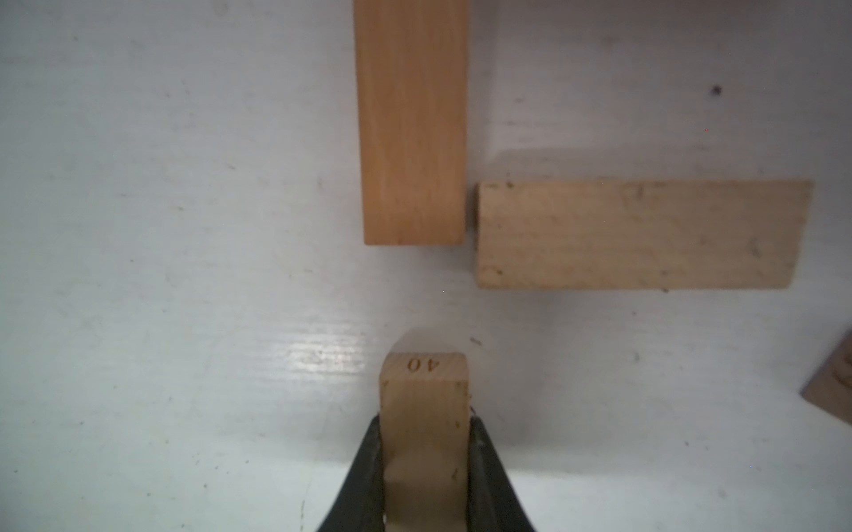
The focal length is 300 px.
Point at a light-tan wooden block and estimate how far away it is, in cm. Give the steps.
Location: (578, 235)
Endpoints: (644, 181), (644, 288)
Apparent span = 288 - 181 = 107 px
True span ~ 2.3 cm
Depth = focal length * true span / apparent span = 300 * 2.3 / 107 = 6.4 cm
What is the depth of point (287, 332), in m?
0.090
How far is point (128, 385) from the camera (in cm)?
9.7
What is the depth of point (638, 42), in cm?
7.1
